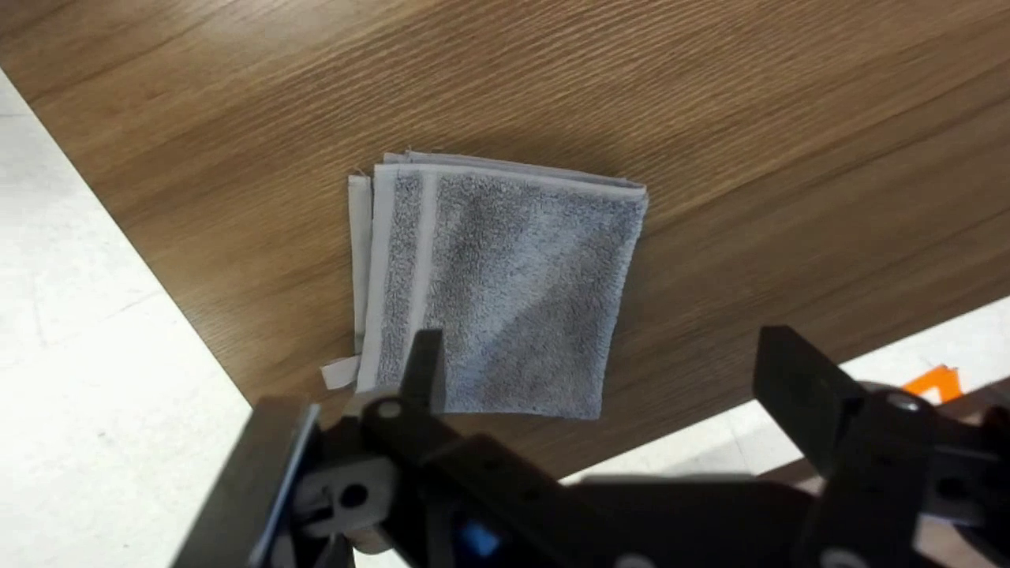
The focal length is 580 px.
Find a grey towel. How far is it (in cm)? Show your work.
Location: (505, 293)
Opposite edges: (370, 274), (619, 305)
Span in the image = √((619 - 370)² + (305 - 274)²) = 251 px
Actual span ≈ 16.9 cm
Depth = focal length × actual span / span in the image = 580 × 16.9 / 251 = 39.1 cm
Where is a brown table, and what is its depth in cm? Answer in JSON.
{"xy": [750, 118], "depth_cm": 36.3}
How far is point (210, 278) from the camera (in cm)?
38.6
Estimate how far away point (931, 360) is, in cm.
121.6
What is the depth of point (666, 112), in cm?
35.9
